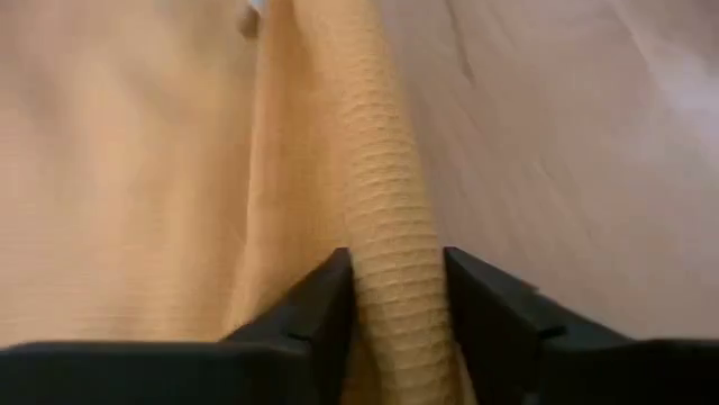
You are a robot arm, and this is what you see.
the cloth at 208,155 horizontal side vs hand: left
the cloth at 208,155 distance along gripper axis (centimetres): 5.2
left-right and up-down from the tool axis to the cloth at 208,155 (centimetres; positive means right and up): [-7.4, 2.4]
